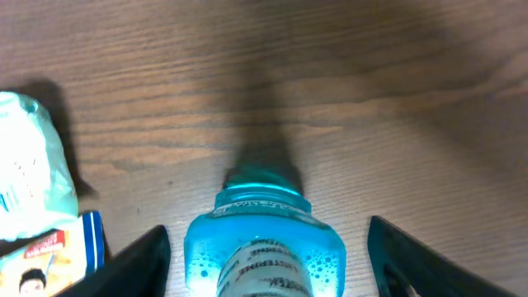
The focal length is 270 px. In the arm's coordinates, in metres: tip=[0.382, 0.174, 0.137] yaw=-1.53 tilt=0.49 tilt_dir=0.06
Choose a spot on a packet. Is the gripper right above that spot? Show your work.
Packet: at (39, 206)
Where the gripper would land: (261, 245)
Offset right in the picture ≈ -0.172 m
Offset up in the picture ≈ -0.004 m
Picture right, in the arm's axes = (cos(yaw), sin(yaw)) = (cos(-1.53), sin(-1.53)) = (0.041, -0.999)
Picture up, in the arm's axes = (-sin(yaw), cos(yaw)) = (0.999, 0.041)
Move = offset right × picture right + offset up × picture up = -0.172 × (0.041, -0.999) + (-0.004) × (0.999, 0.041) = (-0.011, 0.172) m
Target = tip + move = (0.382, 0.174) + (-0.011, 0.172) = (0.371, 0.346) m
Length of the move = √((-0.011)² + 0.172²) = 0.172 m
Lined up (within 0.02 m)? 0.172 ≥ 0.02, so no
